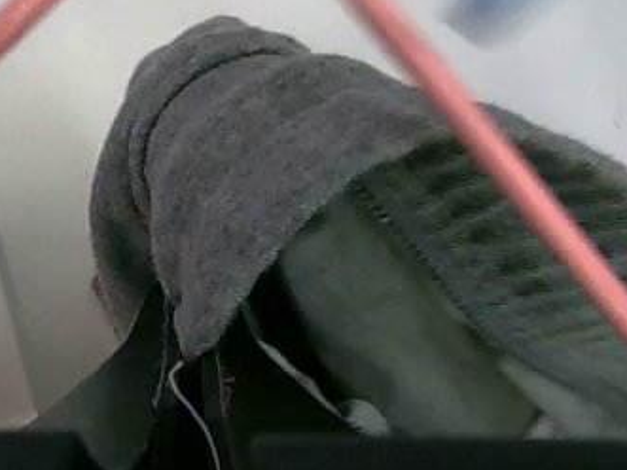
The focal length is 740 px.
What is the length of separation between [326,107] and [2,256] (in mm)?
282

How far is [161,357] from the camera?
102 mm

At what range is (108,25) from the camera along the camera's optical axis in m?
0.391

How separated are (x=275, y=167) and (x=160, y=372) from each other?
0.106 ft

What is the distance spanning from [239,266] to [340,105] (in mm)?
27

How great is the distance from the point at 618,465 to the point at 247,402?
2.22 inches

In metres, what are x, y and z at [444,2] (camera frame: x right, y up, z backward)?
(0.082, 0.148, -0.481)

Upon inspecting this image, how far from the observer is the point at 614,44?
20.69 inches

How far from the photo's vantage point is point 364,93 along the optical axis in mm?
107

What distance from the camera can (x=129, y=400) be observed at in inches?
3.37

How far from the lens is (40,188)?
35.8cm

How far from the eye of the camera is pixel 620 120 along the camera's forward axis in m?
0.511

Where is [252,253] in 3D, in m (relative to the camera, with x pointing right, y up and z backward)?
(-0.008, -0.002, -0.101)

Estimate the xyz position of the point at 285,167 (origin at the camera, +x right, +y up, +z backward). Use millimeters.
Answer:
(-4, 9, -103)

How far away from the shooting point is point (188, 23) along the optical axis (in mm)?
410

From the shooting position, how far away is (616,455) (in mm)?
37
